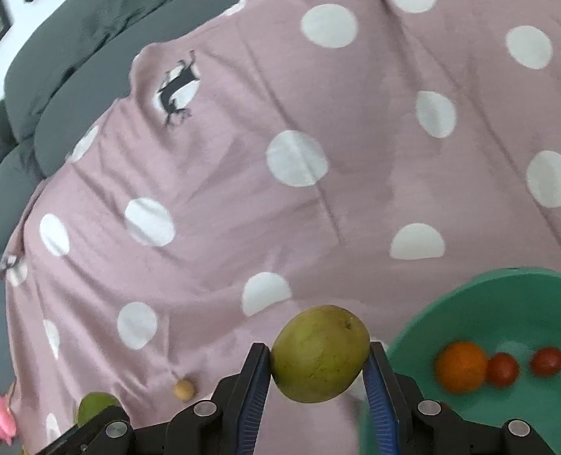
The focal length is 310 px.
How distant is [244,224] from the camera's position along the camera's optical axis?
372 mm

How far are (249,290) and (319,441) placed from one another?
22.6cm

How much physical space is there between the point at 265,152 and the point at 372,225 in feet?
0.524

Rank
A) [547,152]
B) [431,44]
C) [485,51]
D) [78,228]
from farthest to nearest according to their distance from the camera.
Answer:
[78,228], [431,44], [485,51], [547,152]

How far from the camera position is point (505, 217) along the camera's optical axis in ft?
0.960

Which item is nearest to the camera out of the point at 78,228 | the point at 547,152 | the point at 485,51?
the point at 547,152

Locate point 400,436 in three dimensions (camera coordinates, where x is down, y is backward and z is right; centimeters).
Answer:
(5.2, -6.0, 2.9)

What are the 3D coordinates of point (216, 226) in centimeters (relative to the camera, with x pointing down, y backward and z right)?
(-0.3, -37.1, -7.9)

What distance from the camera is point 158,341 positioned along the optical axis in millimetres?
375

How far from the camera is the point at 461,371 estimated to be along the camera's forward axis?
0.573 feet

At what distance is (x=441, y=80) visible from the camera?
33.9cm

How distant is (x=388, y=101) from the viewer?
338 millimetres

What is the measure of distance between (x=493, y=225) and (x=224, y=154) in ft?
1.067

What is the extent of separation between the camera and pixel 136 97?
13.79 inches

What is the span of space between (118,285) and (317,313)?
39.7 cm

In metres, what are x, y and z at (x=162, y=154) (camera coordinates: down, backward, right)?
(-0.091, -0.347, -0.143)

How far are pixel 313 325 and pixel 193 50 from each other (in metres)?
0.391

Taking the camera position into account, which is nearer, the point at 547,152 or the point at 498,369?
the point at 498,369

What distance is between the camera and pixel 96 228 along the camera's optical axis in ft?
1.235

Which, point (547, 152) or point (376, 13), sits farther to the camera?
point (376, 13)

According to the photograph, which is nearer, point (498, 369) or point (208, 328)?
point (498, 369)

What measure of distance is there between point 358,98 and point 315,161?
92mm

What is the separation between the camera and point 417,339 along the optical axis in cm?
18.7
